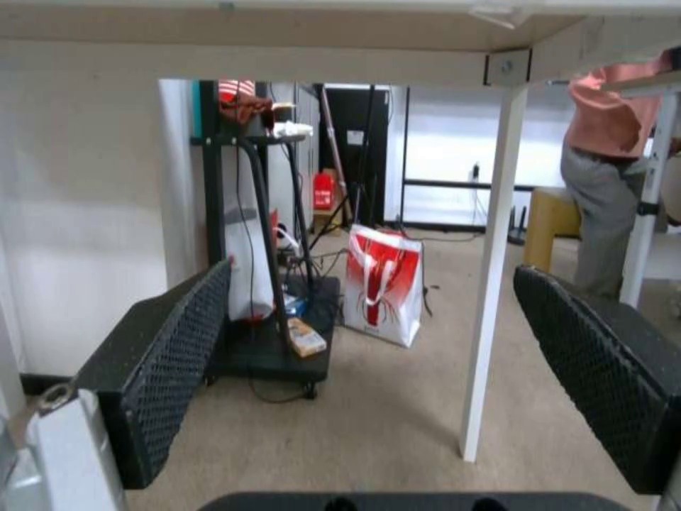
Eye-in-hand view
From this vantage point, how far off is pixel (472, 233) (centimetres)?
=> Close to 292 centimetres.
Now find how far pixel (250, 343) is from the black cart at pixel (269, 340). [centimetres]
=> I get 6 centimetres.
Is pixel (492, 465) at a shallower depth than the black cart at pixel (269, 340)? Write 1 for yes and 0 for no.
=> 1
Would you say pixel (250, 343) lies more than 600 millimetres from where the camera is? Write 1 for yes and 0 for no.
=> 1
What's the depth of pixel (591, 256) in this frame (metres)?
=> I'd say 1.63 metres.
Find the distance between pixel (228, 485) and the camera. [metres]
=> I'd estimate 0.78 metres.
